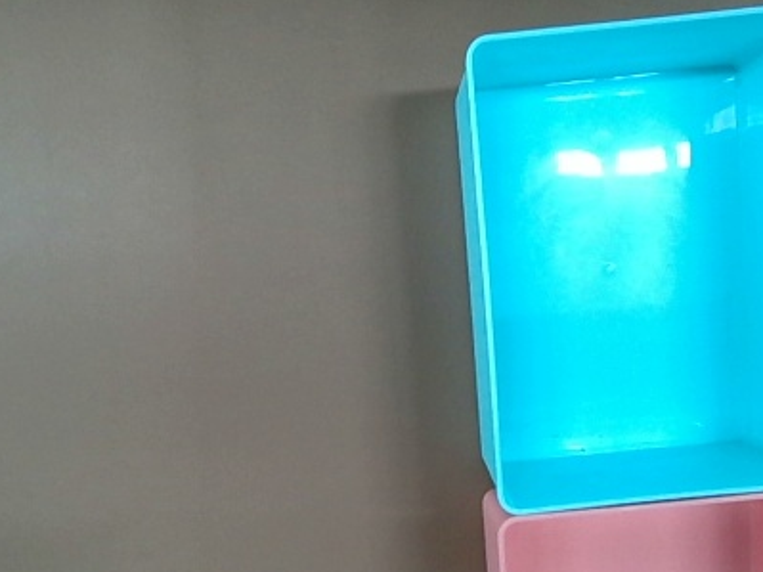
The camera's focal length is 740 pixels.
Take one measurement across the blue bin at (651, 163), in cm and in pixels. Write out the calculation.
True span: about 32.4 cm
Edge pixels: (644, 19), (680, 496)
Apparent span = sqrt((680 - 644)^2 + (496 - 19)^2) = 478 px
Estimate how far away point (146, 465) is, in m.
0.614
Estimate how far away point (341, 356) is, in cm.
60.2
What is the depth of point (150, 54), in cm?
57.8
